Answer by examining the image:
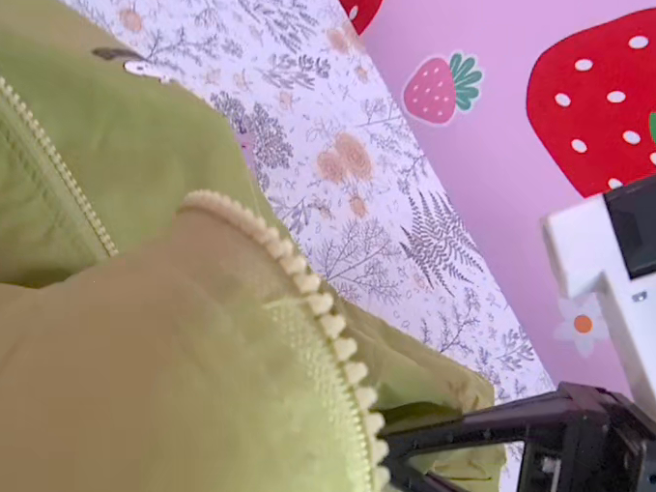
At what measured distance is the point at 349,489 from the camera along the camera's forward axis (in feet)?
0.30

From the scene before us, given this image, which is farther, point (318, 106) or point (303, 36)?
point (303, 36)

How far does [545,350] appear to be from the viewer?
71.4cm

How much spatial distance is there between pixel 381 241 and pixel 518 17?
0.905 feet

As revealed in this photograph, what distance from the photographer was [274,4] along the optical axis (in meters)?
0.64

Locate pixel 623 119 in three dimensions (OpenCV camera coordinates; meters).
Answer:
(0.273, -0.103, 0.641)

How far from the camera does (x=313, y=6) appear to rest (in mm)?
689

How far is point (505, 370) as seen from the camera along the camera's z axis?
596 mm

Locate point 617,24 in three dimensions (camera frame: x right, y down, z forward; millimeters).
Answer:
(260, -179, 635)

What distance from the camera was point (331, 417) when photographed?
0.310 feet

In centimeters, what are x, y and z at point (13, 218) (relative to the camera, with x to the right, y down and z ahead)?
(-12.1, -0.8, 24.8)

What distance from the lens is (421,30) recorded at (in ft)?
2.48

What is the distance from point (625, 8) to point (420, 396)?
18.96 inches

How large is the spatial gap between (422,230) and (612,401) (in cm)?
38.2

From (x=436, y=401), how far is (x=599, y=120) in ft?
1.48

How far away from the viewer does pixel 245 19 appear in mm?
600

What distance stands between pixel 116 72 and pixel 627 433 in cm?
28.0

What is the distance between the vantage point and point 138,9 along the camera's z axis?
510mm

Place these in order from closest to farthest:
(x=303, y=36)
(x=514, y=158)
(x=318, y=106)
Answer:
(x=318, y=106) → (x=303, y=36) → (x=514, y=158)

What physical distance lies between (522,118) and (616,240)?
1.607ft

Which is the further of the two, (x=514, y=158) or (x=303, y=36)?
(x=514, y=158)

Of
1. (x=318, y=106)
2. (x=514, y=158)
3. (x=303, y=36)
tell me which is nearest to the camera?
(x=318, y=106)
